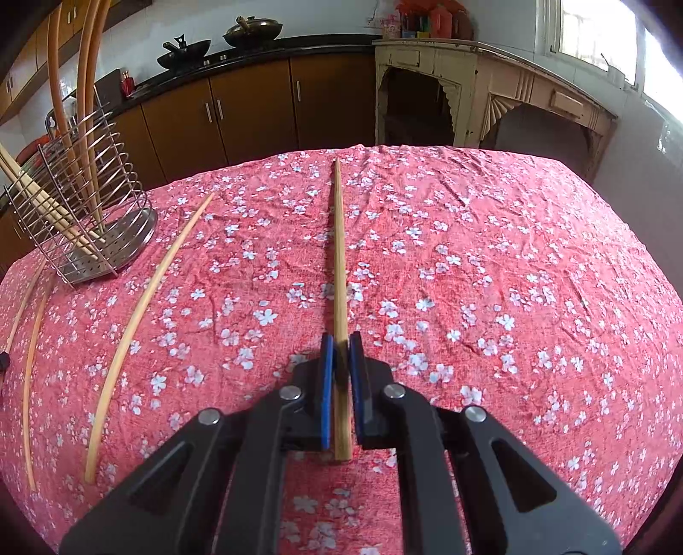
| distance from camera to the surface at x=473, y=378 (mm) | 113 |
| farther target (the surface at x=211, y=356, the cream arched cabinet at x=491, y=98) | cream arched cabinet at x=491, y=98 |
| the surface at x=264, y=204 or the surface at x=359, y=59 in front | surface at x=264, y=204 |
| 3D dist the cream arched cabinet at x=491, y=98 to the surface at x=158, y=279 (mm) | 698 |
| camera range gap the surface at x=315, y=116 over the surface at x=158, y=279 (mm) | 936 |
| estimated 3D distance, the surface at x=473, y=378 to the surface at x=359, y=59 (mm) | 1317 |
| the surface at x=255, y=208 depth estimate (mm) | 209 |
